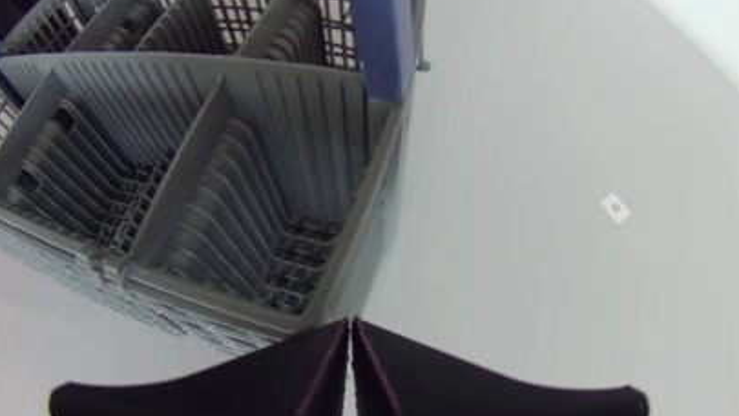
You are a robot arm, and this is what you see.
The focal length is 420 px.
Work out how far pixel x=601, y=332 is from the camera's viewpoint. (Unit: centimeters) approx. 19.5 centimeters
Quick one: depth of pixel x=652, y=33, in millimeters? approx. 320 millimeters
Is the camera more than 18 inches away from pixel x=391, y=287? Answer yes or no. no
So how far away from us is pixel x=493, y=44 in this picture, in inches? approx. 11.7 inches
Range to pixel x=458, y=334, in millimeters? approx. 198 millimeters
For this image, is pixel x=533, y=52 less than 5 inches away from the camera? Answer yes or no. no
